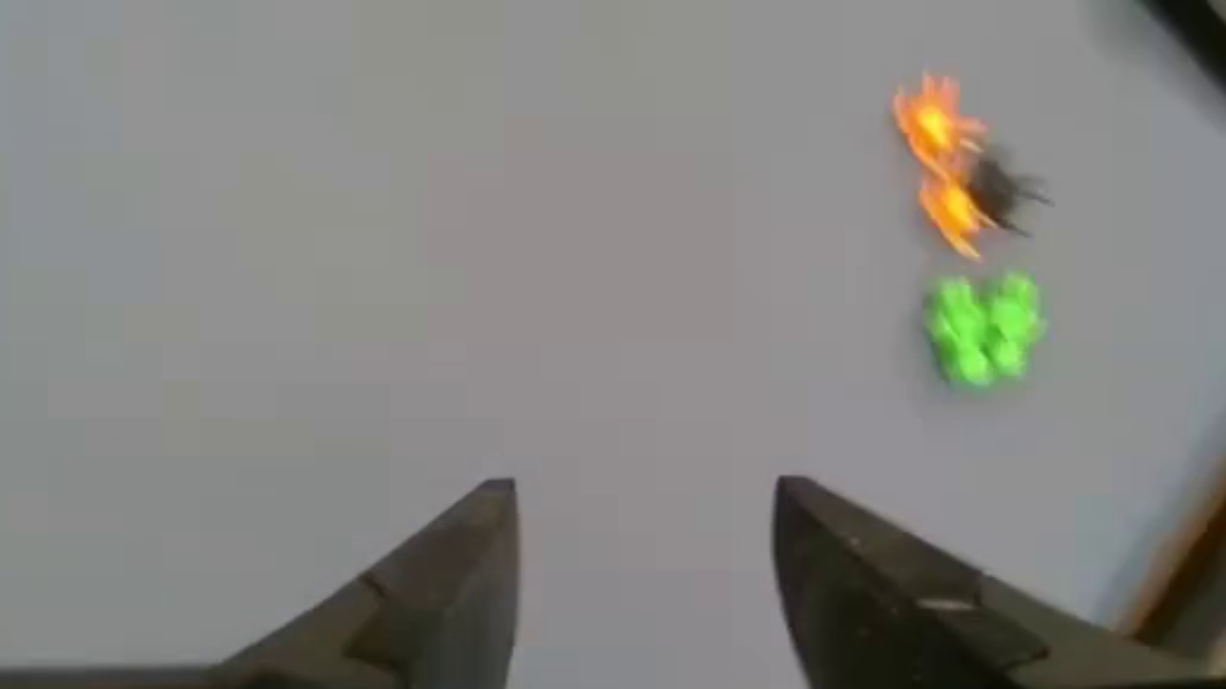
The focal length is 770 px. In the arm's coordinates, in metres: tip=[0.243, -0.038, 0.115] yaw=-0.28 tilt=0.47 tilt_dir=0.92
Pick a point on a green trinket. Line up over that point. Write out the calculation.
Green trinket: pixel (982, 326)
Where the gripper would land: (533, 478)
Gap right in the image: about 0.160 m
Gap up in the image: about 0.052 m
Image right, in the arm's axes = (cos(yaw), sin(yaw)) = (cos(-0.28), sin(-0.28)) = (0.961, -0.276)
Image up, in the arm's axes = (-sin(yaw), cos(yaw)) = (0.276, 0.961)
Move = gap right * image right + gap up * image up = 0.160 * (0.961, -0.276) + 0.052 * (0.276, 0.961) = (0.168, 0.006) m
New position = tip + move = (0.243, -0.038) + (0.168, 0.006) = (0.411, -0.032) m
Length of the move = sqrt(0.168^2 + 0.006^2) = 0.168 m
Already lined up (within 0.02 m)? 0.168 >= 0.02, so no
